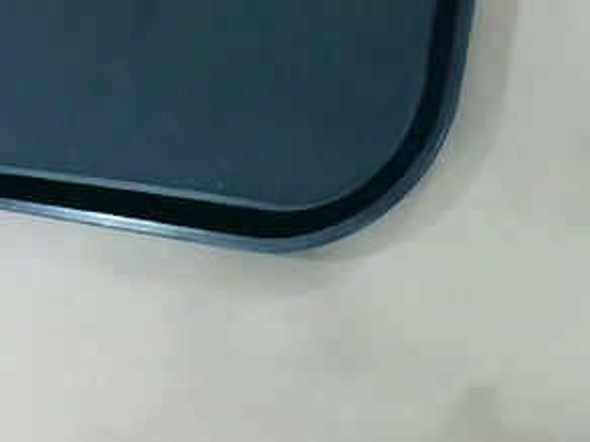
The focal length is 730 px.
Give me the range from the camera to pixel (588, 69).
21.4 cm
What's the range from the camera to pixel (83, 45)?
27.7 cm
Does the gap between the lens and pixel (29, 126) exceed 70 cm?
no
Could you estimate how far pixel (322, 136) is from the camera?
23.8 cm
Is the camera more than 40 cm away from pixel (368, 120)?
no
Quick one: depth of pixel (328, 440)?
22.9 cm
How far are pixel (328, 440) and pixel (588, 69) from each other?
14.6 cm
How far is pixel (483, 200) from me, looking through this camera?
22.1 cm
